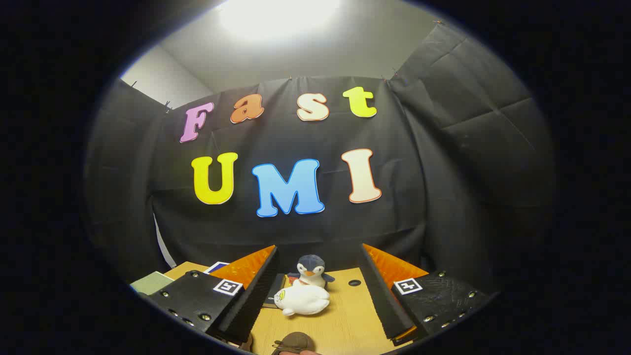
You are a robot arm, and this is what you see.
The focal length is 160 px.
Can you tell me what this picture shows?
A gripper's two jaws reach toward a few toys on a wooden table, with colourful letters on a black cloth backdrop behind them.
camera to the point at pixel <301, 300> distance pls
Report lengths in millimeters. Tell me briefly.
Estimated at 351 millimetres.
How far back from the lens is pixel <208, 262> in millimeters? Tell me briefly.
It's 690 millimetres away.
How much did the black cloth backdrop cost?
I can't tell its price from the photo.
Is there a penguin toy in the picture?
Yes, there is.
